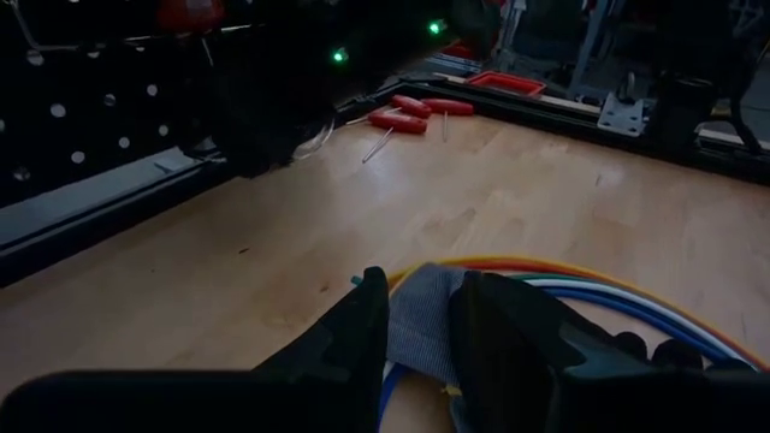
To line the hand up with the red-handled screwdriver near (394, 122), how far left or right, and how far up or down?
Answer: left by 0.4 cm; up by 0.3 cm
